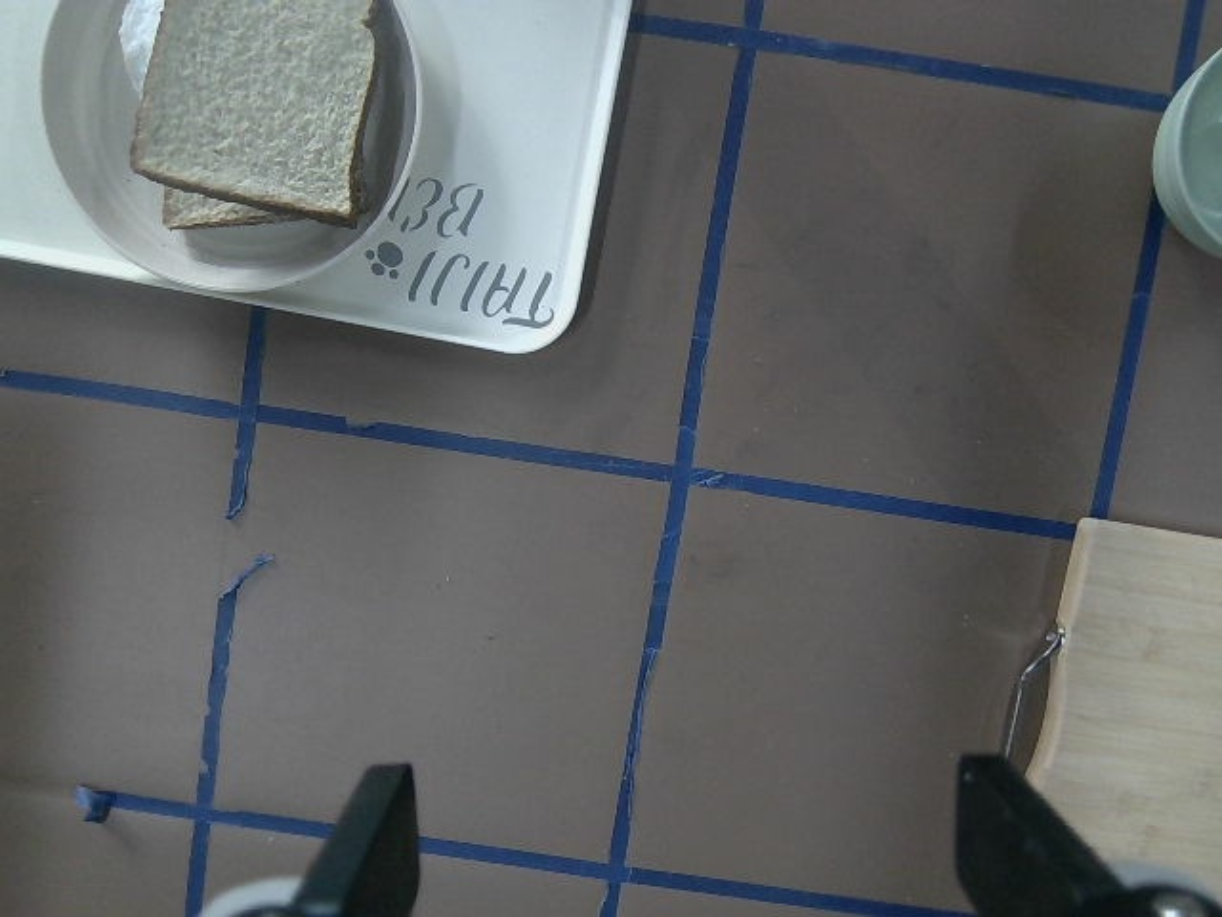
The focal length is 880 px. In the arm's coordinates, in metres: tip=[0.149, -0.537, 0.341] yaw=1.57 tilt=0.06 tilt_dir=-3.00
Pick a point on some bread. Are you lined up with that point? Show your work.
Bread: pixel (252, 113)
Going straight down, the gripper lands at: (643, 537)
Error right in the picture ≈ -0.191 m
Error up in the picture ≈ 0.220 m
Picture right, in the arm's axes = (cos(yaw), sin(yaw)) = (cos(1.57), sin(1.57)) = (0.001, 1.000)
Picture up, in the arm's axes = (-sin(yaw), cos(yaw)) = (-1.000, 0.001)
Move = error right × picture right + error up × picture up = -0.191 × (0.001, 1.000) + 0.220 × (-1.000, 0.001) = (-0.220, -0.191) m
New position = tip + move = (0.149, -0.537) + (-0.220, -0.191) = (-0.071, -0.728) m
Distance to move = √((-0.220)² + (-0.191)²) = 0.291 m
Lined up (within 0.02 m)? 0.291 ≥ 0.02, so no
